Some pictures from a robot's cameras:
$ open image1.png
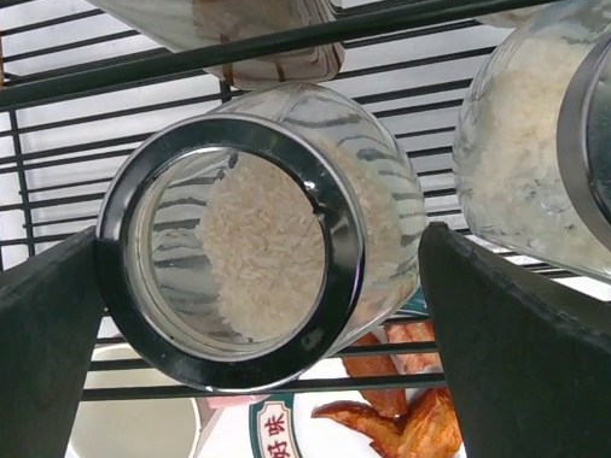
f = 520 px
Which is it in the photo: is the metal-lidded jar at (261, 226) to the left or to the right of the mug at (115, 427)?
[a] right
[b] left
[a] right
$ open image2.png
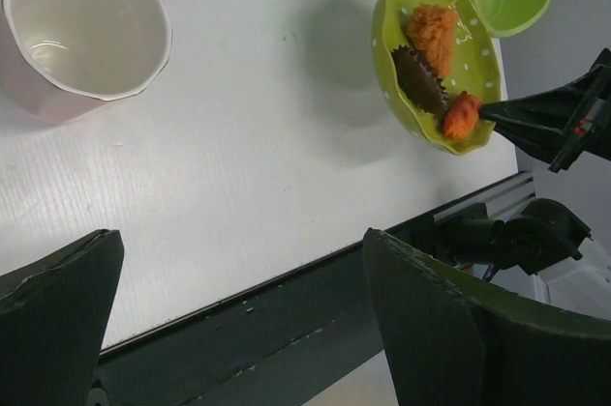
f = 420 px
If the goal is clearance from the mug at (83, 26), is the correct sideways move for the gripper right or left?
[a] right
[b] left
[a] right
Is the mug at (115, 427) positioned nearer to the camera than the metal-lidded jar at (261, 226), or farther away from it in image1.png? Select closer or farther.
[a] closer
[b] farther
[b] farther
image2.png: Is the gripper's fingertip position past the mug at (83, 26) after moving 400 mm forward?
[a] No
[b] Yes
[b] Yes
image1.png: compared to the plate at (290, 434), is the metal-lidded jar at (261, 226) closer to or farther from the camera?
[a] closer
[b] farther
[a] closer
